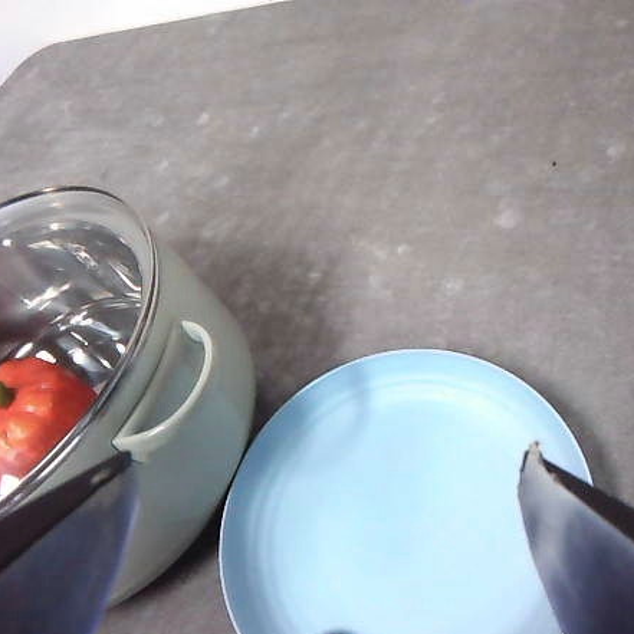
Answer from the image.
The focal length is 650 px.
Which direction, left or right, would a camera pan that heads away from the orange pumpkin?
right
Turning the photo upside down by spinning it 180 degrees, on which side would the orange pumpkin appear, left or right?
right
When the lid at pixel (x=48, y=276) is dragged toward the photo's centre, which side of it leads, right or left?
right
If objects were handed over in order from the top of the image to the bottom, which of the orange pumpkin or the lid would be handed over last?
the orange pumpkin
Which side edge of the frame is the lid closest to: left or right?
left
